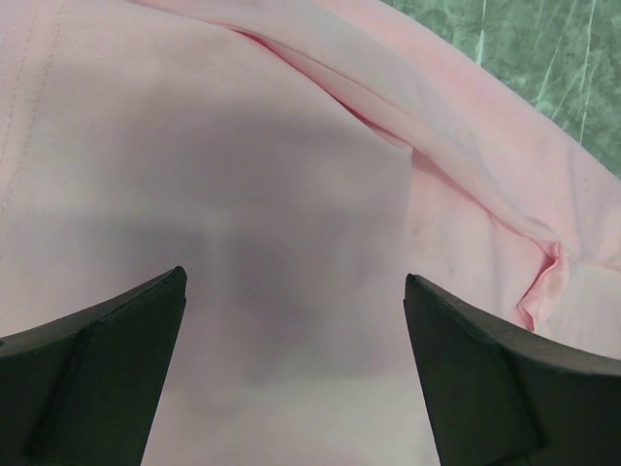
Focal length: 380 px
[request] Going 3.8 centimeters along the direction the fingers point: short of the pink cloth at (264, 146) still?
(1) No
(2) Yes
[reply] 2
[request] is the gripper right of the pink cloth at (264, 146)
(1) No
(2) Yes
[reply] 2
